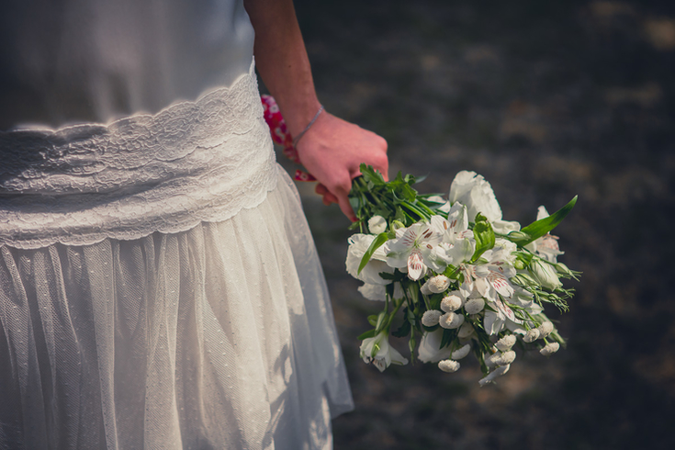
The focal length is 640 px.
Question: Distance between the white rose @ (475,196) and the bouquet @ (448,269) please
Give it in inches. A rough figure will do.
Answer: Approximately 4 inches.

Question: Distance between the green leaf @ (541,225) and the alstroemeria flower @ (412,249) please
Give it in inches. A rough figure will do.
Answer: Approximately 5 inches.

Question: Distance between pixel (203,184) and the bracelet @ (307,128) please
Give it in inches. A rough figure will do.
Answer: Approximately 8 inches.

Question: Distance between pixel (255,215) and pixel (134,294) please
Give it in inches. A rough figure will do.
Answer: Approximately 6 inches.

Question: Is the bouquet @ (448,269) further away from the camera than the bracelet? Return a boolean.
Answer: False

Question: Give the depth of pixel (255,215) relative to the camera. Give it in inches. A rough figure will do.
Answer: I'd say 26 inches.

